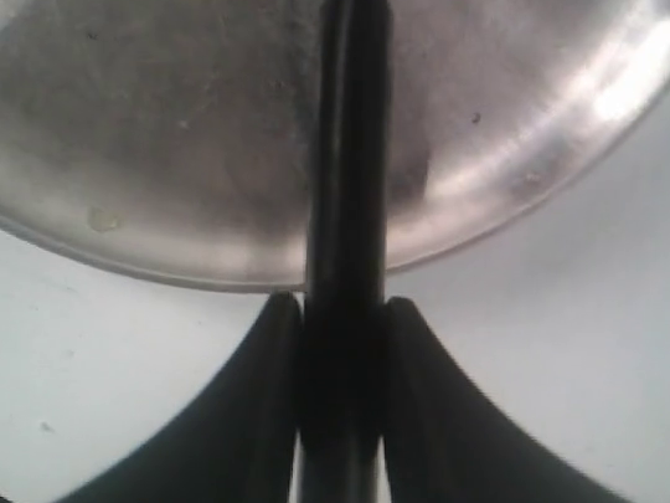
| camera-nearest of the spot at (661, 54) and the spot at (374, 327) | The spot at (374, 327). |
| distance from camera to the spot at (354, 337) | 11.3 cm. |
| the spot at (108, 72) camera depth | 16.2 cm. |
